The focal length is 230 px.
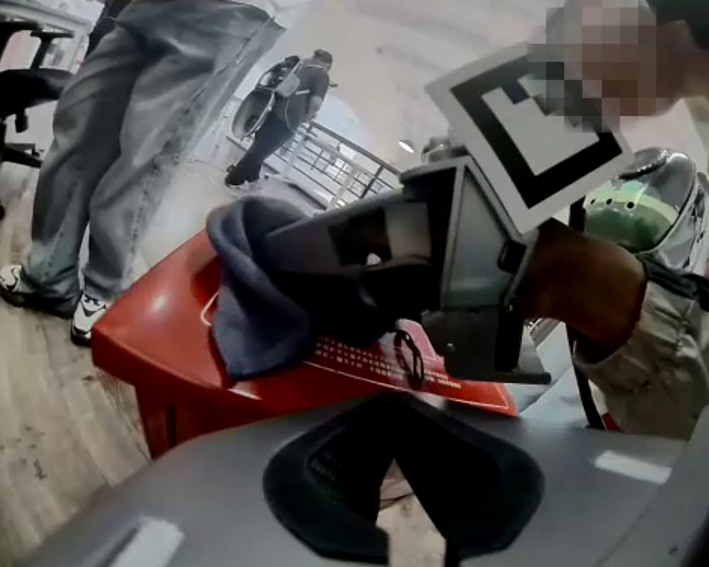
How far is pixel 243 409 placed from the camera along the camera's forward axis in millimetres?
97

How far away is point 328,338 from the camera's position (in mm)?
157

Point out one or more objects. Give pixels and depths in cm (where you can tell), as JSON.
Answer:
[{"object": "cloth", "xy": [252, 294], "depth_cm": 14.0}, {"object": "box", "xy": [160, 337]}]

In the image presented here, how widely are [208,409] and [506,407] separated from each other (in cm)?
26.0

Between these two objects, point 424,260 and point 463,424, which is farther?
point 424,260

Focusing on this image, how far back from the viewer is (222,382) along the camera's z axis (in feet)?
0.311

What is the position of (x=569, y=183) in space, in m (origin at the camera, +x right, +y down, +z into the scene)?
(0.089, -0.044, 0.066)

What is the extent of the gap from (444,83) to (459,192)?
5.1 centimetres

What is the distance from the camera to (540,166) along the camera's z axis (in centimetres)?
6.9

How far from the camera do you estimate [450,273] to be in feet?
0.320

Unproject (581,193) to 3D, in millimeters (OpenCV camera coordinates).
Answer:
(95, -40, 64)

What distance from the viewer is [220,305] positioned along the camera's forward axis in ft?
0.408

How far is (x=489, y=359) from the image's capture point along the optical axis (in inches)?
4.19

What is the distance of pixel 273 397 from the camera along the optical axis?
103mm

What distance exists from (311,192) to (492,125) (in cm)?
344.9

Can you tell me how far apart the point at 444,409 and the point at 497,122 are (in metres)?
0.114

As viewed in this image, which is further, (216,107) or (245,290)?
(216,107)

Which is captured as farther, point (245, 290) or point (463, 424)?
point (245, 290)
